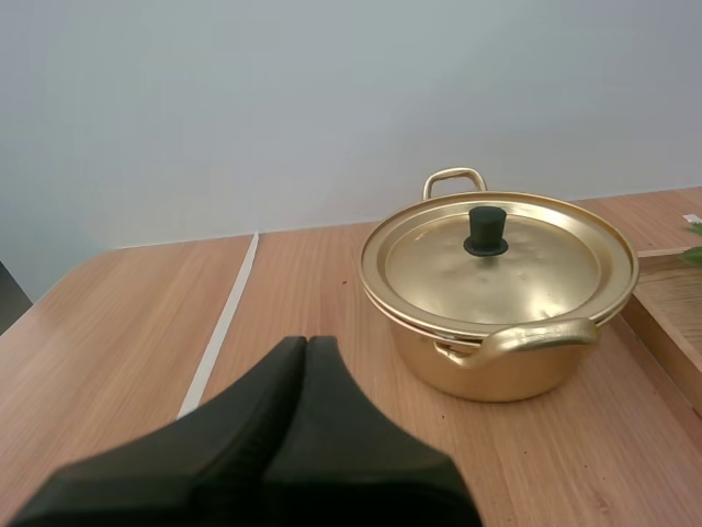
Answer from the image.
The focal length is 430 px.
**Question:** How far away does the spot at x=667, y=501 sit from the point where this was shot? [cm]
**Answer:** 20.7

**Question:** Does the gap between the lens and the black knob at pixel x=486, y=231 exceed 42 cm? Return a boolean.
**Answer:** false

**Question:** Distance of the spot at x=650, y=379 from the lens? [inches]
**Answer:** 10.5

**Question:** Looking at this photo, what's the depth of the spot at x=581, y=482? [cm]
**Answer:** 21.9

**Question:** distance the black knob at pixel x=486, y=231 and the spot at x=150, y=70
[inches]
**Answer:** 14.2

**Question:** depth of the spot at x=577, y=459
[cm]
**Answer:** 23.0

